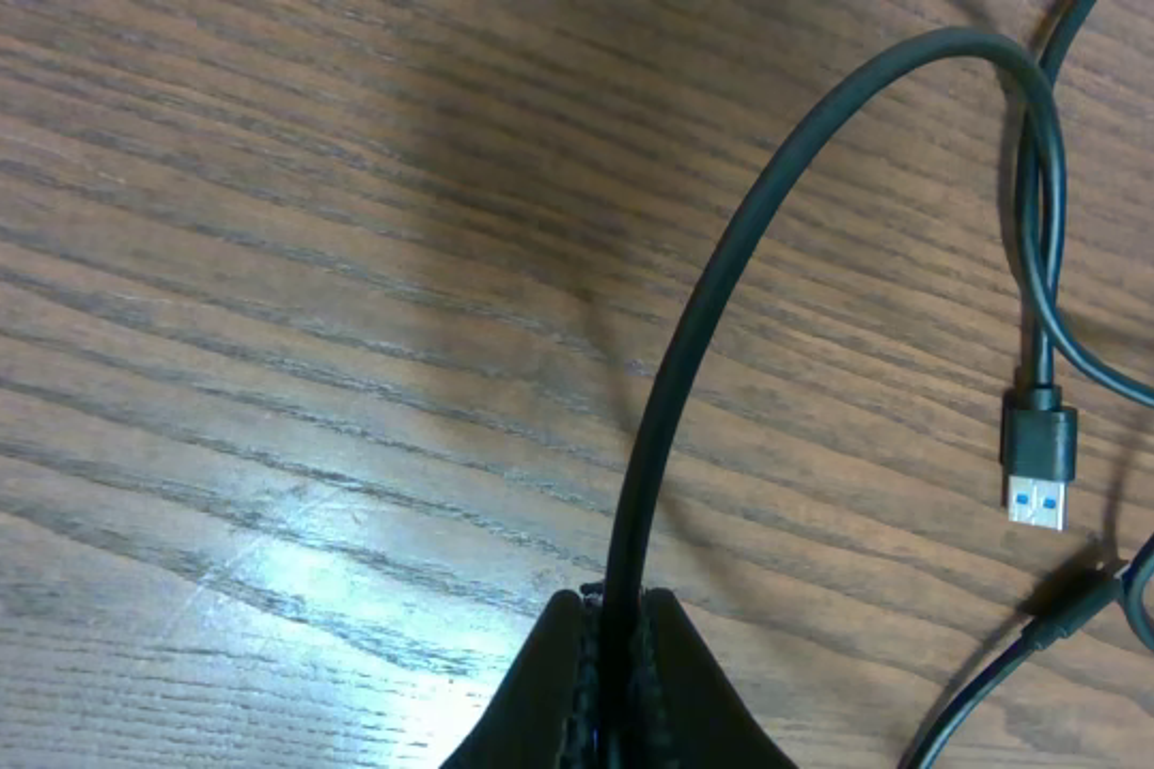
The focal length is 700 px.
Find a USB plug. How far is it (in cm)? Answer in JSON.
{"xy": [1041, 419], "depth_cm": 16.6}
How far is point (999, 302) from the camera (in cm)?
16.4
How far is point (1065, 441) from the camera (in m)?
0.17
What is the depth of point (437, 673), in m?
0.16
